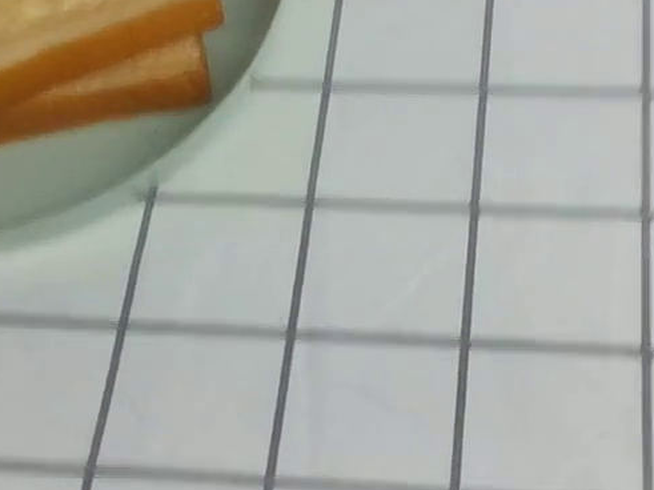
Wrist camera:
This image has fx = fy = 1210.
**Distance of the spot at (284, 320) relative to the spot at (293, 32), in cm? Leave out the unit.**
10.0

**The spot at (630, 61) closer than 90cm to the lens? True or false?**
True

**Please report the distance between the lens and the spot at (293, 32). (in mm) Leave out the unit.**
383

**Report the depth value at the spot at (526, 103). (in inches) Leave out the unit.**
14.1

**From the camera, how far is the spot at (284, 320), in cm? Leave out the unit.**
33.7

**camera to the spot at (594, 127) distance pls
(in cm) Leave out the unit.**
35.1

